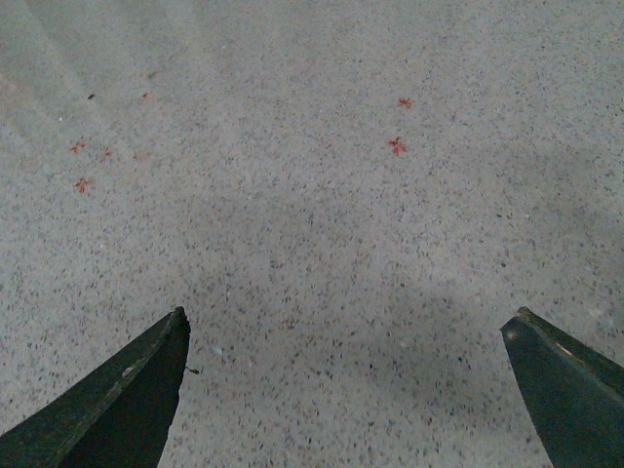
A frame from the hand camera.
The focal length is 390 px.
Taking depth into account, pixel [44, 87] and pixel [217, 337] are 379 millimetres apart.
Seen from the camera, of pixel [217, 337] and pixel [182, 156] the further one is pixel [182, 156].
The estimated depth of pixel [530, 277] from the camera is 215 millimetres.
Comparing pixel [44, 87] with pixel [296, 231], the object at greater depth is pixel [44, 87].
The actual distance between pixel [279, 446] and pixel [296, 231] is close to 126 millimetres.
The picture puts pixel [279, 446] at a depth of 189 millimetres.
